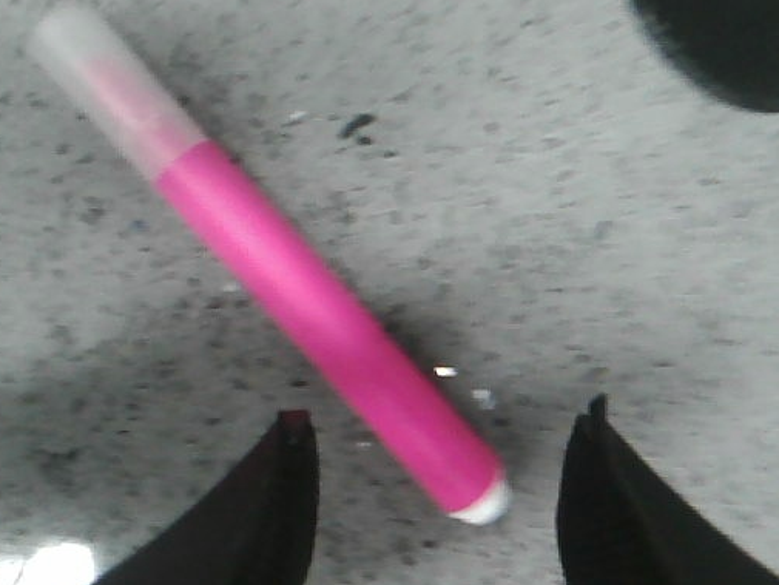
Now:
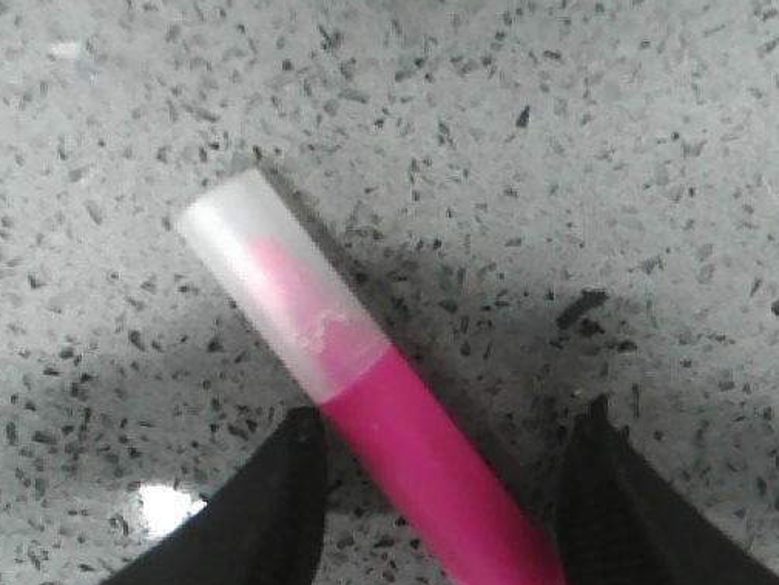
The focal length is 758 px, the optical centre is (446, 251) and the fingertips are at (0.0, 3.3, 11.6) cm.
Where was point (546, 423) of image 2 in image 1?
[336, 210]
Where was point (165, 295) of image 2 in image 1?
[18, 108]
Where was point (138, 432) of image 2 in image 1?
out of view
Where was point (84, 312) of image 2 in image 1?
out of view
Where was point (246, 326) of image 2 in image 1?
[88, 131]
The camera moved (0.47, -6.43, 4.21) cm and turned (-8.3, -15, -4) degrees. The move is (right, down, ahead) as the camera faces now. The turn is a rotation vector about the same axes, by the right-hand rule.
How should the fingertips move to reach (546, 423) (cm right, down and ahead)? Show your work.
Match in image 1: (336, 210)
Lens distortion: small
With the camera's turn undone = (336, 210) rotated by (8.3, 15, 4) degrees = (543, 97)
Disparity in y = 97 − 423 = -326 px
Pixels from centre = 97 − 251 = -154 px
Depth = (focal length × move down − pixels from centre × move ahead) ÷ disparity = (758 × (-6.43) − (-154) × 4.21) ÷ (-326) = (-4873.94 − (-648.34)) ÷ (-326) = -4225.6 ÷ (-326) = 13.0 cm
Right of the camera = (x − centre x) × depth ÷ focal length = (546 − 446) × 13.0 ÷ 758 = 1.7 cm
Down from the camera = (y − centre y) × depth ÷ focal length = (423 − 251) × 13.0 ÷ 758 = 2.9 cm
Offset = (right, down, depth) − fingertips = (1.7, 2.9, 13.0) − (0.0, 3.3, 11.6) = (1.7, -0.4, 1.4) cm
Between the fingers? maybe
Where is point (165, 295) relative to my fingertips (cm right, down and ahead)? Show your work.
Match in image 1: (18, 108)
Lens distortion: small
With the camera's turn undone = (18, 108) rotated by (8.3, 15, 4) degrees = (253, -11)
Disparity in y = -11 − 295 = -306 px
Pixels from centre = -11 − 251 = -262 px
Depth = (focal length × move down − pixels from centre × move ahead) ÷ disparity = (758 × (-6.43) − (-262) × 4.21) ÷ (-306) = (-4873.94 − (-1103.02)) ÷ (-306) = -3770.92 ÷ (-306) = 12.3 cm
Right of the camera = (x − centre x) × depth ÷ focal length = (165 − 446) × 12.3 ÷ 758 = -4.6 cm
Down from the camera = (y − centre y) × depth ÷ focal length = (295 − 251) × 12.3 ÷ 758 = 0.7 cm
Offset = (right, down, depth) − fingertips = (-4.6, 0.7, 12.3) − (0.0, 3.3, 11.6) = (-4.6, -2.6, 0.7) cm
Between the fingers? no
